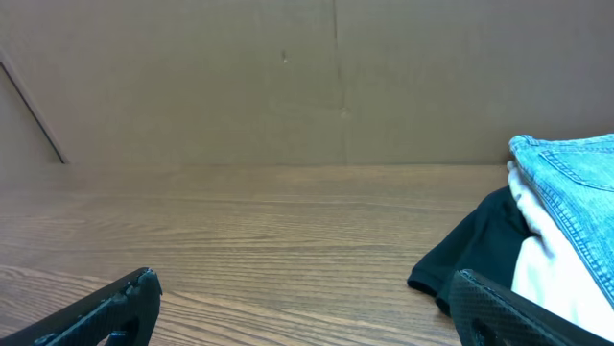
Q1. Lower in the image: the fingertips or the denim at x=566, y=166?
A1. The fingertips.

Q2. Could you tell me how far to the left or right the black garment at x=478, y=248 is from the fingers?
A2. 19.2 cm right.

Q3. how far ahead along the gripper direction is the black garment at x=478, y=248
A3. 20.7 cm.

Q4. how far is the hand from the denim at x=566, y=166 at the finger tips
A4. 43.3 cm.

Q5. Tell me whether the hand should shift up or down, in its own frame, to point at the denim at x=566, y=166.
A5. Down.

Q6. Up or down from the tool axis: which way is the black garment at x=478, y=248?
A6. Down.

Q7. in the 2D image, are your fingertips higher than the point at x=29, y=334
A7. Yes.

